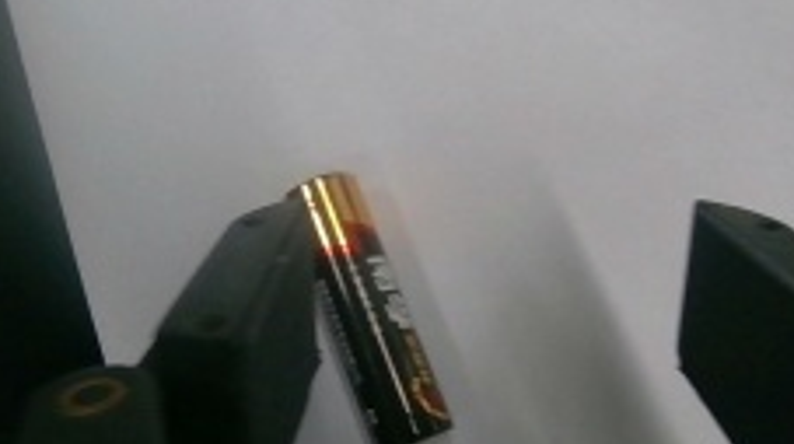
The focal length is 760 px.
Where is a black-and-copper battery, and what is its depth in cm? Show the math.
Position in the image: (383, 351)
Edge pixels: (316, 181), (416, 442)
Size in the image = √((416 - 316)² + (442 - 181)²) = 280 px
Real size ≈ 4.8 cm
Depth = focal length · real size / size in the image = 760 · 4.8 / 280 = 13.0 cm
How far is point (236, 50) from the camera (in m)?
0.158
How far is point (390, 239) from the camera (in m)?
0.145
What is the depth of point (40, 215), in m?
0.168
